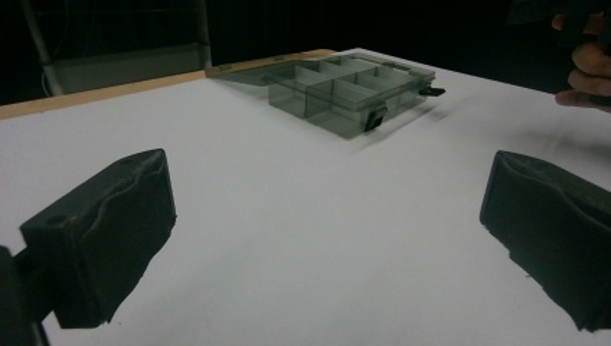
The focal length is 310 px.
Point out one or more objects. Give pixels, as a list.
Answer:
- box [346, 92]

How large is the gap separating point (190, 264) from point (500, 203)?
162 millimetres

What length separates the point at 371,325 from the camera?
0.158 metres

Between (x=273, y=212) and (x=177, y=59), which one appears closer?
(x=273, y=212)

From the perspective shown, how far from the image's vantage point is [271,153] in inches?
11.66

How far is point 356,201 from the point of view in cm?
24.5

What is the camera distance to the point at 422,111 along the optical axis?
421 mm

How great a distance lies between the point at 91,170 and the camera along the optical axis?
252 millimetres

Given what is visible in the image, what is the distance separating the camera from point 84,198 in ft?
0.203

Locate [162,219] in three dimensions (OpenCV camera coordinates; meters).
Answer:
(-0.038, 0.012, 0.082)

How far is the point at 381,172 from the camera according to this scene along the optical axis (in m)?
0.283

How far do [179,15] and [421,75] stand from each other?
1.548 m

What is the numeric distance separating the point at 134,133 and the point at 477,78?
0.587m

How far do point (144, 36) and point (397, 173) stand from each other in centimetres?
166.3

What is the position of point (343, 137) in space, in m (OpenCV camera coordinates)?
(0.041, -0.038, 0.335)

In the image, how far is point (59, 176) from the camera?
242 millimetres

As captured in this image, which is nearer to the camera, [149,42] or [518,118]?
[518,118]

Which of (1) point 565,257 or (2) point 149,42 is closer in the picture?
(1) point 565,257
